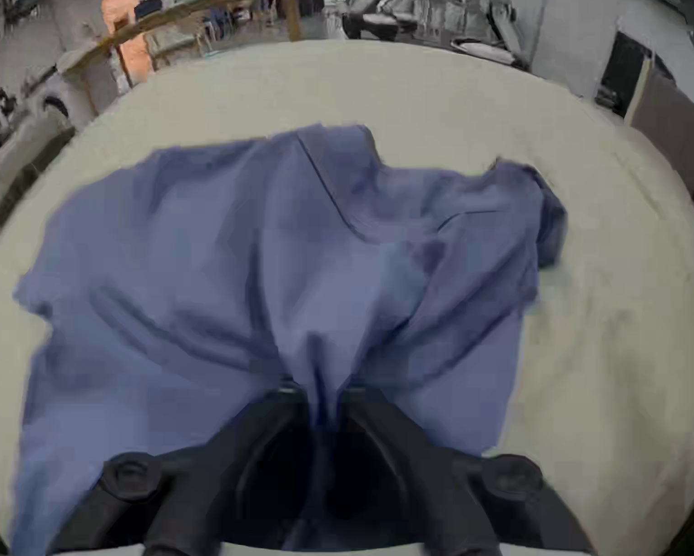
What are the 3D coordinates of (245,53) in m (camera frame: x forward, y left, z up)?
(0.562, 0.305, 0.711)

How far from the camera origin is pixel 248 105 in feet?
1.03

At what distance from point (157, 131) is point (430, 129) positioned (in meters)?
0.43

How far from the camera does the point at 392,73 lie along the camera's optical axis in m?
0.38

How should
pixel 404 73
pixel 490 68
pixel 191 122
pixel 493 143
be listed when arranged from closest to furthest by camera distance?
pixel 493 143, pixel 191 122, pixel 404 73, pixel 490 68

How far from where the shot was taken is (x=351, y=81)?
0.35 metres

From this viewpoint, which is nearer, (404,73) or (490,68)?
(404,73)

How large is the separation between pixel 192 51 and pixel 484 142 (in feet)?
8.98

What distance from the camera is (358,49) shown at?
51.2 cm

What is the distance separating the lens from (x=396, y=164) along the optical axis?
0.22m

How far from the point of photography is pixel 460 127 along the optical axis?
26.5 centimetres

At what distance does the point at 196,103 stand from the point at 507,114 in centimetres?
54.2

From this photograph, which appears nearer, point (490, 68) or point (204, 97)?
point (204, 97)

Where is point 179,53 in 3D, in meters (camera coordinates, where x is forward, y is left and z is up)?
(1.407, 1.516, 2.074)

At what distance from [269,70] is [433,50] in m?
0.52

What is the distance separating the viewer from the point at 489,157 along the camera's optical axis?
0.23 m

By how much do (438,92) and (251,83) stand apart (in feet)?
1.12

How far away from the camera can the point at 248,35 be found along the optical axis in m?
3.18

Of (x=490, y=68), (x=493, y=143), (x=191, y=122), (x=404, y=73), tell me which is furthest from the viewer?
(x=490, y=68)

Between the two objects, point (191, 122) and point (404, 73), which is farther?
point (404, 73)

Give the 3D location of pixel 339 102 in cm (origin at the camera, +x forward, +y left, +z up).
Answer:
(29.9, 0.6, 23.8)

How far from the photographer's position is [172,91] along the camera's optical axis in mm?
431

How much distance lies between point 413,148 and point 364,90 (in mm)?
181
